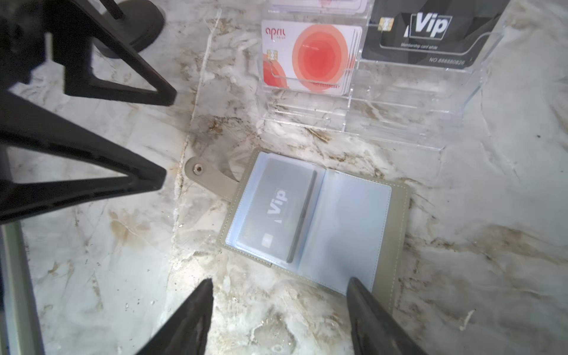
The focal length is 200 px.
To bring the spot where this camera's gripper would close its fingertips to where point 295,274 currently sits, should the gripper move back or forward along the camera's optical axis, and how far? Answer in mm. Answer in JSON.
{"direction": "forward", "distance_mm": 76}

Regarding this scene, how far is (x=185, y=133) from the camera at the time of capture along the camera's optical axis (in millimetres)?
246

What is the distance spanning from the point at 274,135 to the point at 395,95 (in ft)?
0.472

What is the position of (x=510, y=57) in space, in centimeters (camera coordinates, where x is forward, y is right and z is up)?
(22.6, 26.2, 12.5)

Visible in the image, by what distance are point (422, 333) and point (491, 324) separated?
0.168ft

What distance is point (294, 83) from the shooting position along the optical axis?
0.686ft

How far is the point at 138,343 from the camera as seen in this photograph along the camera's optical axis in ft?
0.574

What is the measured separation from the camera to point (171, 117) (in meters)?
0.258

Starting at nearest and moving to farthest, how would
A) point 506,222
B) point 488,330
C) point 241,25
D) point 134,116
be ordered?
1. point 488,330
2. point 506,222
3. point 134,116
4. point 241,25

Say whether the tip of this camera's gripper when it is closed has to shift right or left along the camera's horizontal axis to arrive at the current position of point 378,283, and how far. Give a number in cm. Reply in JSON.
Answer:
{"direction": "right", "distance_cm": 7.7}

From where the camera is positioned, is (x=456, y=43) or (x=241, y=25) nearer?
(x=456, y=43)

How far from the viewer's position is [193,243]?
0.199m

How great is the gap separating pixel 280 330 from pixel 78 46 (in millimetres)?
251

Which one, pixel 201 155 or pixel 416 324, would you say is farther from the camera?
pixel 201 155

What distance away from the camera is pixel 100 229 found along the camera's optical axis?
0.217 metres

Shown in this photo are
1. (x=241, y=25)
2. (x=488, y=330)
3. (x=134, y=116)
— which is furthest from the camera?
(x=241, y=25)

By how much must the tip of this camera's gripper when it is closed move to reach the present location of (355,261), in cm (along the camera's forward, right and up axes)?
(7.2, 6.3, -1.6)

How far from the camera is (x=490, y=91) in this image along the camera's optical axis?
0.215 m

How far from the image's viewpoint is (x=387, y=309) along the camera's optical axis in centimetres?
15.0

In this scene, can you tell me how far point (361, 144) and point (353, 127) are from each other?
21 millimetres

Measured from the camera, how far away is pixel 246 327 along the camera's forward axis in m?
0.169

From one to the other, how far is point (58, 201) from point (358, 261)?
0.194 metres

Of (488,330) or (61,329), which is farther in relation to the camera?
(61,329)

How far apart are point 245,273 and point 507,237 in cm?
22.7

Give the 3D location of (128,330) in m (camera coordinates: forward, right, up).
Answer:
(0.179, -0.137, -0.130)

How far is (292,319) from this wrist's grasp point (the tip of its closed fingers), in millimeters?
96

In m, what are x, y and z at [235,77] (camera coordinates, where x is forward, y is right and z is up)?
(0.267, -0.060, 0.123)
